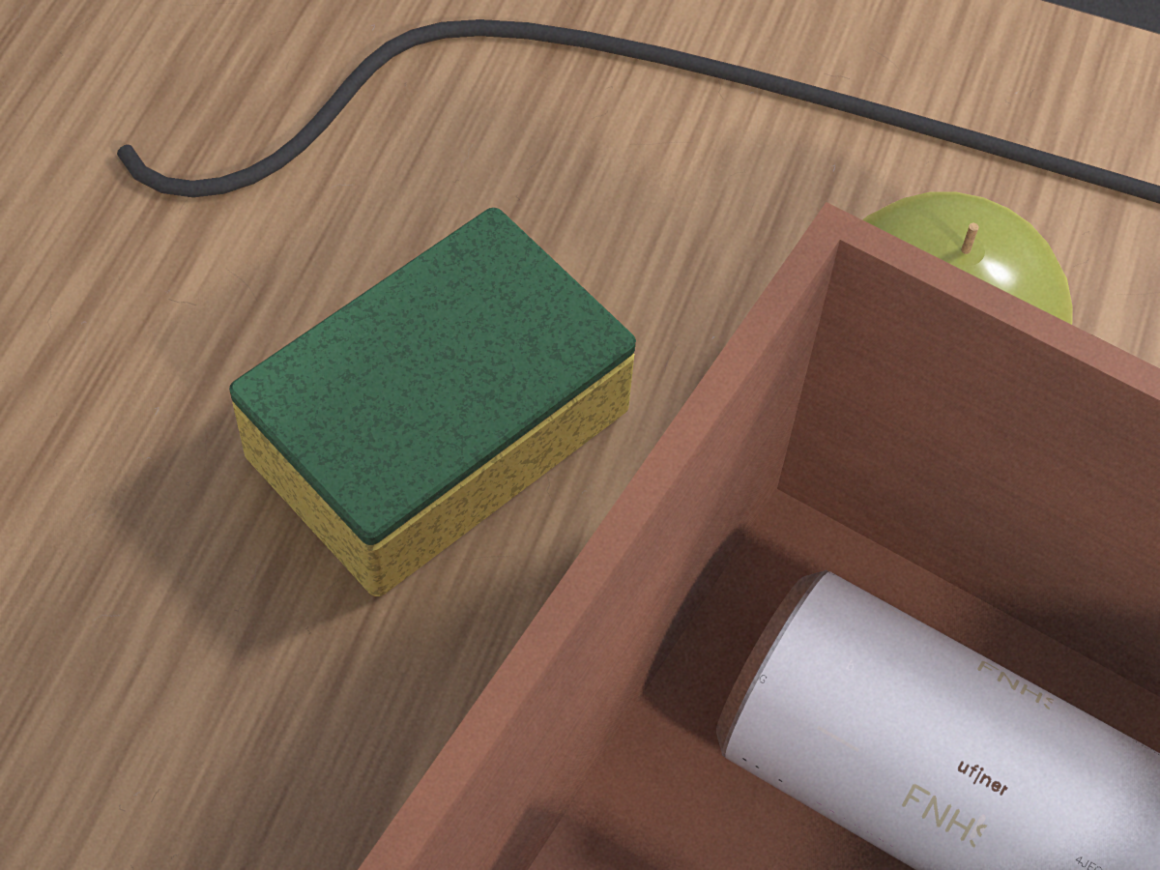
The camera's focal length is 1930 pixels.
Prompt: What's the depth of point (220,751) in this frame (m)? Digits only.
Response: 0.496

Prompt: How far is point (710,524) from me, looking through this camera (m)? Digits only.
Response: 0.469

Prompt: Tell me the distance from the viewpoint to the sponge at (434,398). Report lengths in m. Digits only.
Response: 0.509

